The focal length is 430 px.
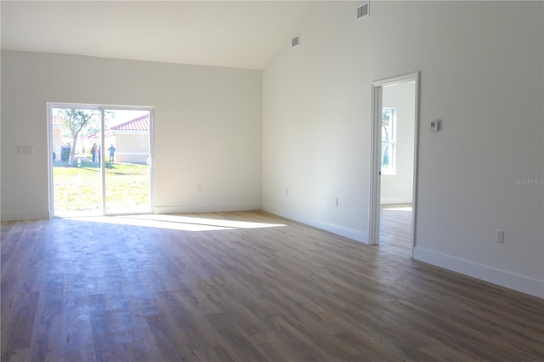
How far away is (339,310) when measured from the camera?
10.9 feet

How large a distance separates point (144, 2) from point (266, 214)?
4232mm

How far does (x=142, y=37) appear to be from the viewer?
7.17 m

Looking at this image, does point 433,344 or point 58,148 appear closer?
point 433,344

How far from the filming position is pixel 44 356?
252 cm

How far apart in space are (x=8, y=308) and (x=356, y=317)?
104 inches

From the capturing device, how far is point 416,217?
4.88 meters

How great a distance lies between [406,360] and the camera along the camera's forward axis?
99.1 inches

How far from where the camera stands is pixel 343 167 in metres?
6.19

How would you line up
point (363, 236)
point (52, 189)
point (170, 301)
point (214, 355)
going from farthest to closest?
point (52, 189) → point (363, 236) → point (170, 301) → point (214, 355)

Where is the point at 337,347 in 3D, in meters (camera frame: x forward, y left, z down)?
(2.68, -0.41, 1.04)

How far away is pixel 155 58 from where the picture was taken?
790cm

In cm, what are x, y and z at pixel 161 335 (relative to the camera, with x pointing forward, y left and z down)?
(284, 73, 102)

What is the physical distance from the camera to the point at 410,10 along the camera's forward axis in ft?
16.1

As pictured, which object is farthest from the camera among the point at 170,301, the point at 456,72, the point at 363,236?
the point at 363,236

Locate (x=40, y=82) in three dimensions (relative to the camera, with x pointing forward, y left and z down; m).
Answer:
(7.30, 3.94, -1.67)

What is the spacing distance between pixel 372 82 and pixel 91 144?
16.9 feet

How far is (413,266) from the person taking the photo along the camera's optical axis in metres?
4.61

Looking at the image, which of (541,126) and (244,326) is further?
(541,126)

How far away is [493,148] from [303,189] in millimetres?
3650

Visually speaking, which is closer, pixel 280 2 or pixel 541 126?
pixel 541 126

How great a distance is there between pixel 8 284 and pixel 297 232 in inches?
150

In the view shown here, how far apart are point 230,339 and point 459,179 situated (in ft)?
9.45
